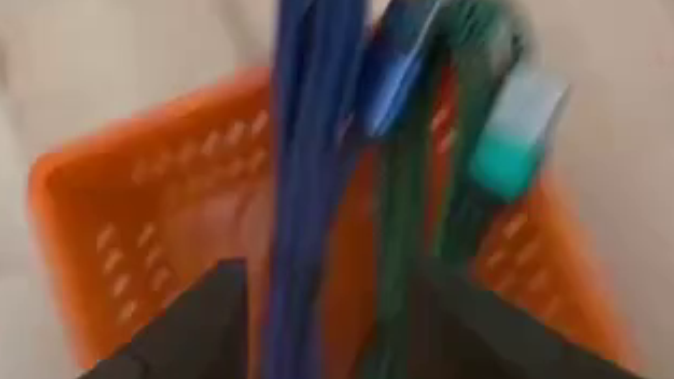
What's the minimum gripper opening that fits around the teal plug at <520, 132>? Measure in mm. 13 millimeters.
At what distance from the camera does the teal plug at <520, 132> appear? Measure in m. 0.138 meters.
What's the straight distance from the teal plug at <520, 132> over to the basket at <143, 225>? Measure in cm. 10.6 centimeters.
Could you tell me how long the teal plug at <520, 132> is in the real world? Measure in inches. 1.1 inches.
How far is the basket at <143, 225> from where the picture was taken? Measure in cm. 19.7 centimeters.
